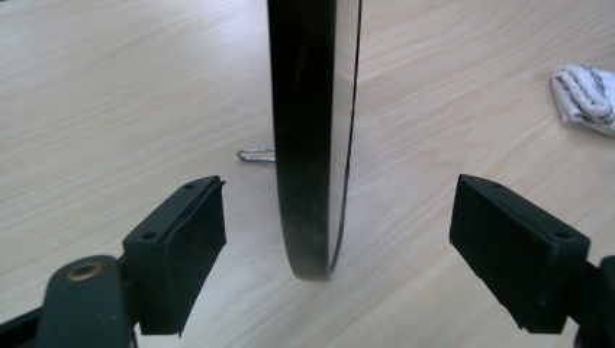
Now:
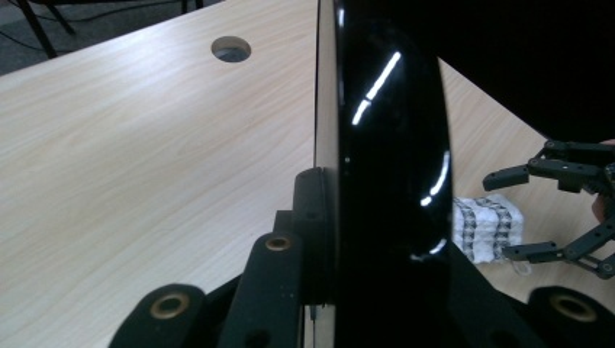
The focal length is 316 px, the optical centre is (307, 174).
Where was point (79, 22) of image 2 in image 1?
out of view
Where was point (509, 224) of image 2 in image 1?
out of view
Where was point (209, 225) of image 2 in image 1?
[401, 74]
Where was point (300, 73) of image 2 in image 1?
out of view
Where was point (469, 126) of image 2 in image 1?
out of view
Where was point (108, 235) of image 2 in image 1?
hidden
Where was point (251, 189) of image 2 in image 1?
[435, 54]
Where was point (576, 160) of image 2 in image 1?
out of view
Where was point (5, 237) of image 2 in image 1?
[244, 54]
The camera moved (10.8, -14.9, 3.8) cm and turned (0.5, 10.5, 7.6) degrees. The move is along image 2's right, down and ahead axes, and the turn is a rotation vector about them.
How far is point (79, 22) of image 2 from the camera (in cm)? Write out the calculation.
In image 1: out of view, so can't triangulate
Depth ~ 120.1 cm
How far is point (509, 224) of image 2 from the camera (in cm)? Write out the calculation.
In image 1: out of view, so can't triangulate
Depth ~ 29.8 cm
